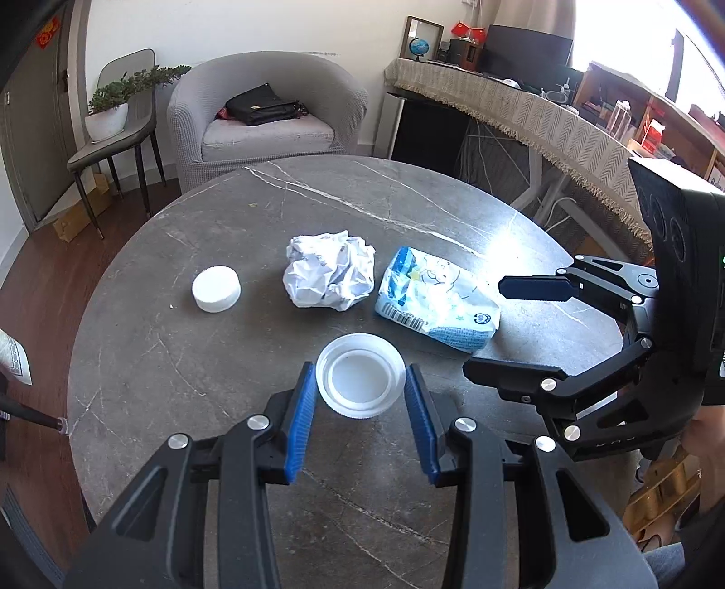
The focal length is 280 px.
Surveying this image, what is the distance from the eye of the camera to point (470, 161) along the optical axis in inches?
56.50

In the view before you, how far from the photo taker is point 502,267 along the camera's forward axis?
0.226 m

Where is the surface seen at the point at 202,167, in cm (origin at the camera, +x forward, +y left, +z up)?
(76.2, 53.7, 45.2)

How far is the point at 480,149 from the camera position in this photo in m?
1.338

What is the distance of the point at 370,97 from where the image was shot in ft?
4.291

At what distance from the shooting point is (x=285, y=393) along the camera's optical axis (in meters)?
0.098

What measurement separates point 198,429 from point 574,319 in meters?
0.293

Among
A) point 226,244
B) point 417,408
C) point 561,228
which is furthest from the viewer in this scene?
point 561,228

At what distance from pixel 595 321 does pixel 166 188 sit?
171.7 centimetres

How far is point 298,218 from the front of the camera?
0.732ft

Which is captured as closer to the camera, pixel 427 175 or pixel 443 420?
pixel 443 420

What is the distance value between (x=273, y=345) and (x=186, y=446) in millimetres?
87

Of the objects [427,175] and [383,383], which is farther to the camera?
[427,175]

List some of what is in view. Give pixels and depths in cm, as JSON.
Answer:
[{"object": "round grey marble table", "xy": [181, 363], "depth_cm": 12.7}, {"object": "white lid", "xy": [360, 381], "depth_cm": 12.5}, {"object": "crumpled paper ball", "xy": [331, 272], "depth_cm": 14.4}, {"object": "grey armchair", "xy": [268, 132], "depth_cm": 80.4}, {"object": "small white cap", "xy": [216, 289], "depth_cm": 15.2}, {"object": "blue-white tissue pack", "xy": [435, 304], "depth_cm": 16.6}]

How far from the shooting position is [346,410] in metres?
0.116

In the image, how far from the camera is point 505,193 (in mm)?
1264

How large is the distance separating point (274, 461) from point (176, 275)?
158 millimetres

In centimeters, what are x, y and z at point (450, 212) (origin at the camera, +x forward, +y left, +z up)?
(27.2, -9.4, 9.2)
